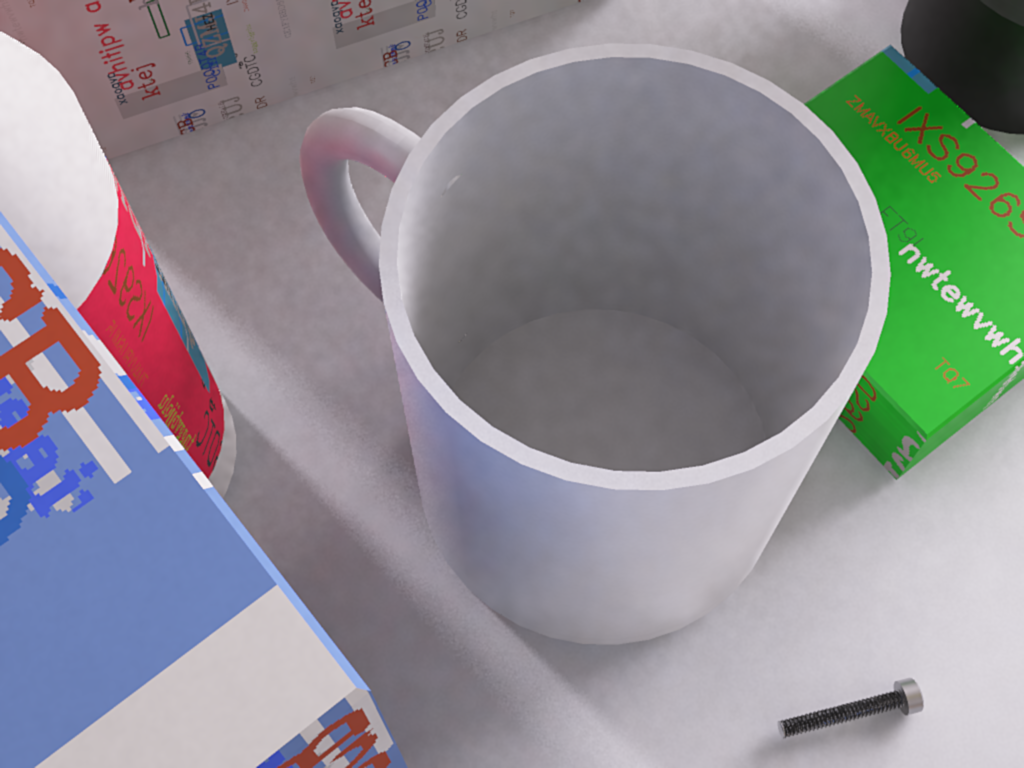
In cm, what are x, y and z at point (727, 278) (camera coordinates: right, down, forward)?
(4.7, -2.3, 29.8)

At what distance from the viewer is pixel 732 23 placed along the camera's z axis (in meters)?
0.37

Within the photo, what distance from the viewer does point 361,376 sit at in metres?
0.33

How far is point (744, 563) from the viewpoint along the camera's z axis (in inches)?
11.11

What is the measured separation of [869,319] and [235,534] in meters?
0.14

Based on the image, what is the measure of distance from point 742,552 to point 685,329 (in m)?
0.08

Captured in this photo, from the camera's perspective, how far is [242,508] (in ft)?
1.04

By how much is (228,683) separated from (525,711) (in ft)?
0.63

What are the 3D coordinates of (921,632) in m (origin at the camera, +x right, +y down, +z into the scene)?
(0.092, 0.056, 0.305)

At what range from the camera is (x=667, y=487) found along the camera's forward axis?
21.0cm

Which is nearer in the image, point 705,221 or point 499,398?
point 705,221

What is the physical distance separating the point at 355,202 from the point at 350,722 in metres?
0.19

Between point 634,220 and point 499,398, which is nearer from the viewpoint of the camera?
point 634,220

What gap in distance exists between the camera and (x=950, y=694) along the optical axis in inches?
11.79

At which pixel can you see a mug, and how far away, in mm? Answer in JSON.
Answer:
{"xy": [611, 322], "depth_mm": 332}

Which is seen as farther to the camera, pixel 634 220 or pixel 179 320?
pixel 634 220

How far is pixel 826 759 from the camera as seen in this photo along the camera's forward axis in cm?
29.4

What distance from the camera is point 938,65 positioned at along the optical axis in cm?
35.4
